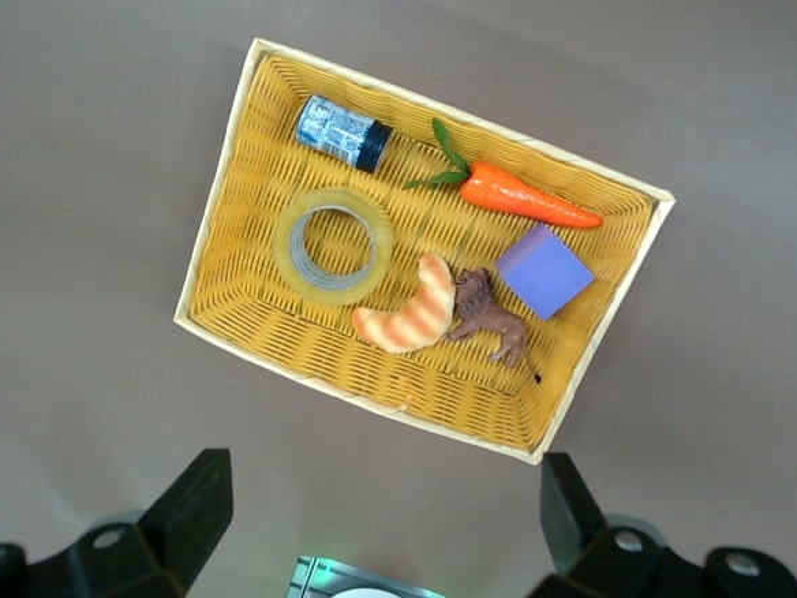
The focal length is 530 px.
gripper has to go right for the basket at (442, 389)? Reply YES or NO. YES
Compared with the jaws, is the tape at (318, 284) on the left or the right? left
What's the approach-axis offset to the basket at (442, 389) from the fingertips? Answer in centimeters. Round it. 38 cm
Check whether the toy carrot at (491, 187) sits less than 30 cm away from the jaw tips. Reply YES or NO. NO
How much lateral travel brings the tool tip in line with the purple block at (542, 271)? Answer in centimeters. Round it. 12 cm to the right
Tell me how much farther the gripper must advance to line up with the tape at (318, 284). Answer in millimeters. 351 mm
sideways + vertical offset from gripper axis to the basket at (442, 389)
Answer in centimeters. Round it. 3 cm to the right, 11 cm down
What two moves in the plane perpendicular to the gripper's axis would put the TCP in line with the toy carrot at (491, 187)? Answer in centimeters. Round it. 7 cm to the right, 10 cm up
